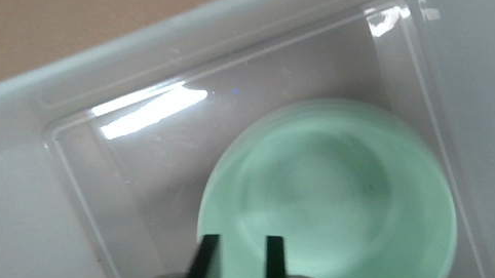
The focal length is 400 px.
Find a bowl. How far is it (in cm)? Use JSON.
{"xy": [346, 190], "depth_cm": 23.6}
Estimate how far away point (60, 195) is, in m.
0.22
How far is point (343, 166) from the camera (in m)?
0.23
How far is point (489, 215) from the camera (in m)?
0.24
